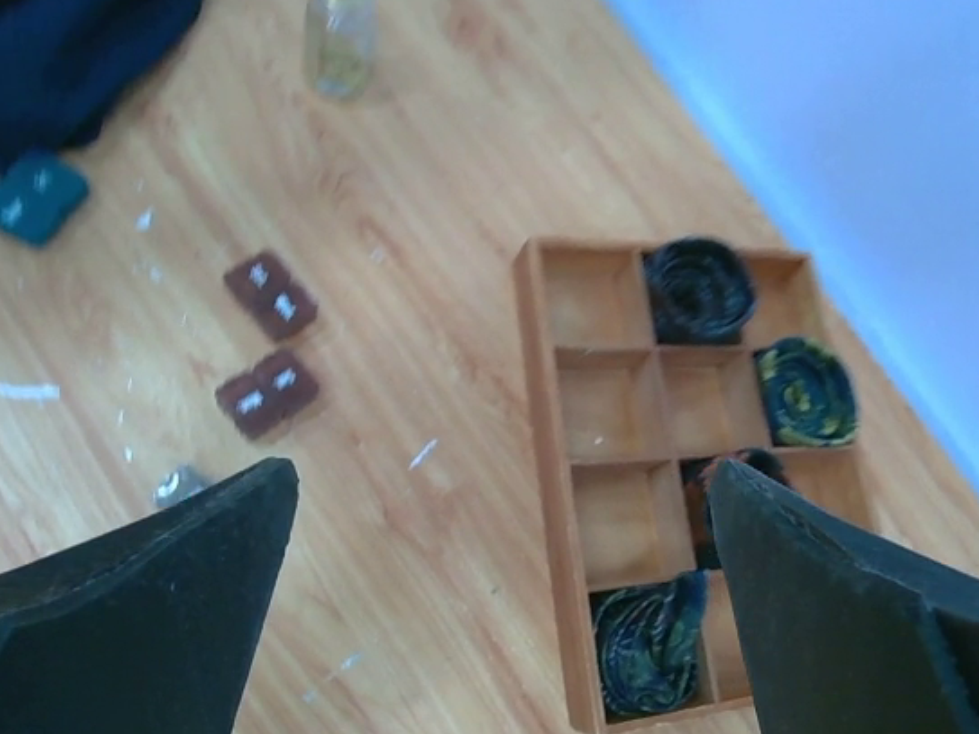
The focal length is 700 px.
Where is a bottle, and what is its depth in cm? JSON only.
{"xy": [343, 11], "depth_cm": 49.2}
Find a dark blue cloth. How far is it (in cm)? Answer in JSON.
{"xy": [58, 31], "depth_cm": 44.5}
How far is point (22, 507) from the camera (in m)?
0.412
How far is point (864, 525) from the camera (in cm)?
54.8
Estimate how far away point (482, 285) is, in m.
0.554
